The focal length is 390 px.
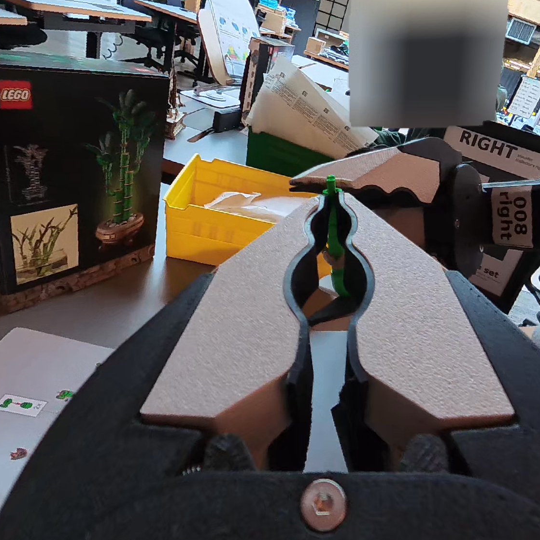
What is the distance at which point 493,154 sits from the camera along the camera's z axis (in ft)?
1.877

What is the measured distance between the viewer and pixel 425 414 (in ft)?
0.208

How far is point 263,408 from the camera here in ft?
0.236

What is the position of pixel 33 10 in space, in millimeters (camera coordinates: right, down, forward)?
(-1184, -1361, 2134)

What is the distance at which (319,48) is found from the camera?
3.795m

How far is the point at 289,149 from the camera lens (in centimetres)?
89.4

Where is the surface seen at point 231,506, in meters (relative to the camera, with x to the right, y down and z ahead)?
(-0.004, 0.030, 0.055)

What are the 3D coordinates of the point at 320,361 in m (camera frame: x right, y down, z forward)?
(0.073, 0.115, 0.514)

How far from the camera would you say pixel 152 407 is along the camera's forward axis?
73 mm

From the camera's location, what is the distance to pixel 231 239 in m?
0.601

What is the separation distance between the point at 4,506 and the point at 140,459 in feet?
0.058

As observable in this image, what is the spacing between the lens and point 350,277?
10.5cm

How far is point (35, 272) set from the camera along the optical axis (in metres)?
0.485

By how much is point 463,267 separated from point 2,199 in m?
0.420
